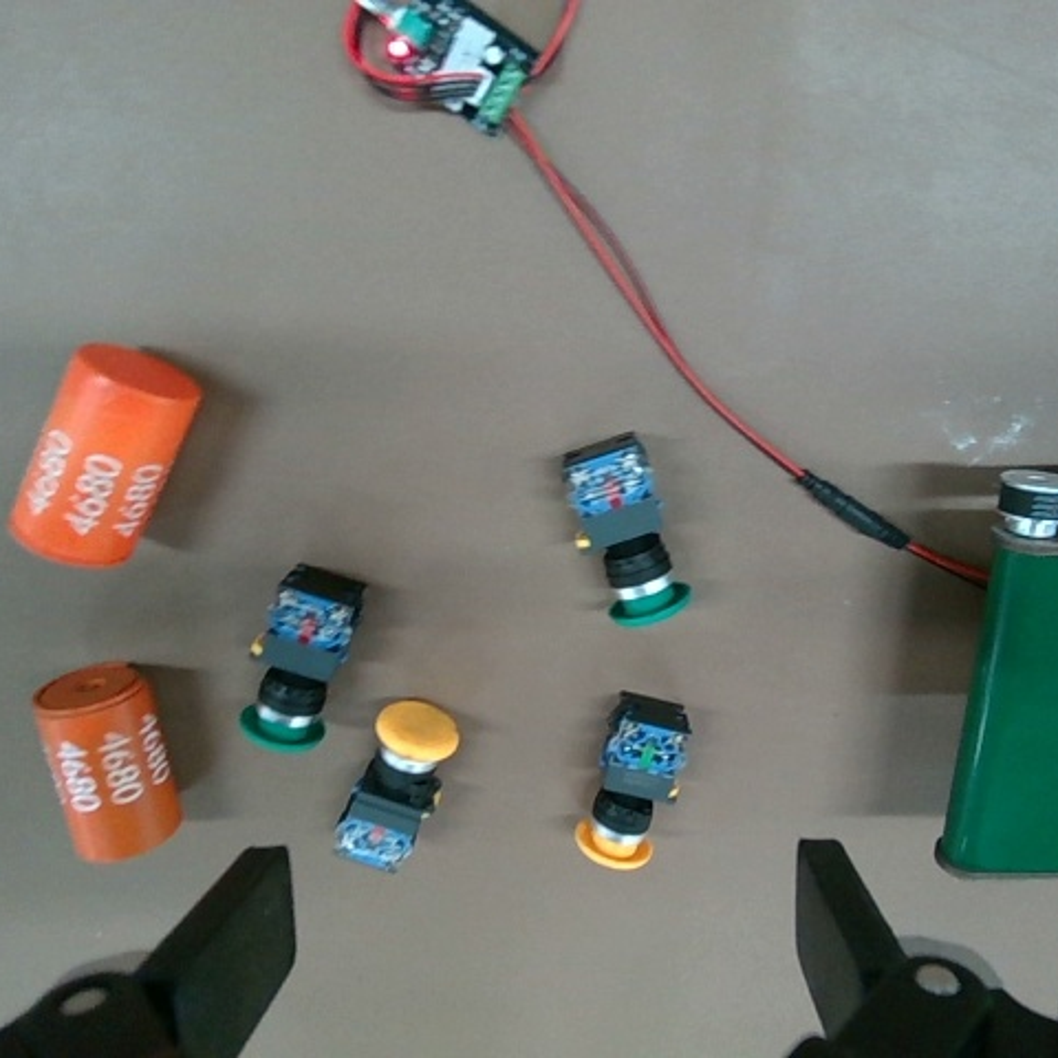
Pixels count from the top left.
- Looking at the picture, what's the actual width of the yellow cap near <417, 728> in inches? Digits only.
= 1.5
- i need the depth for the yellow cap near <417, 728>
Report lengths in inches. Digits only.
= 15.5
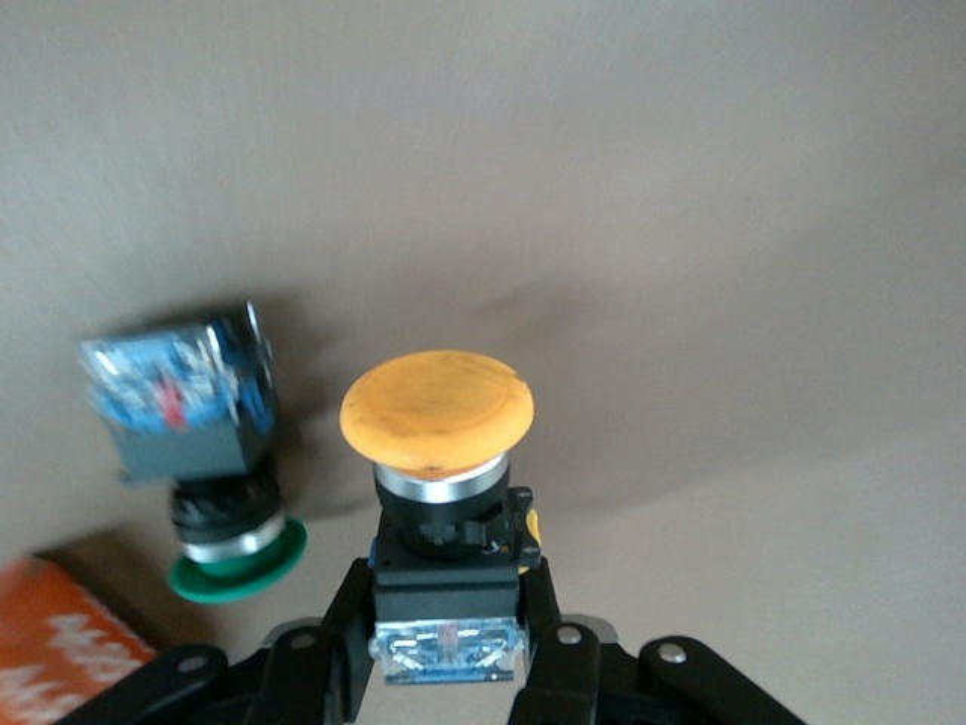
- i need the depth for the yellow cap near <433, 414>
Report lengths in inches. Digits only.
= 4.4
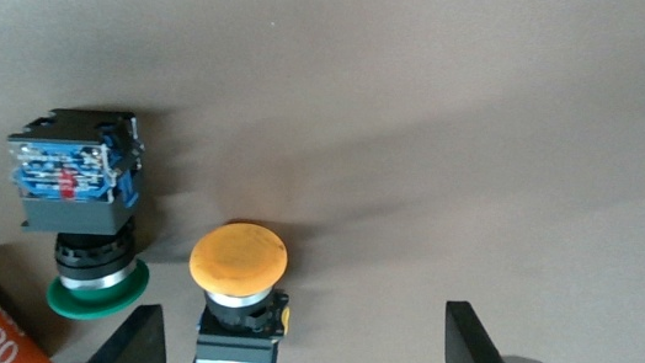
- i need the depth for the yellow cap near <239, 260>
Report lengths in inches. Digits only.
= 7.4
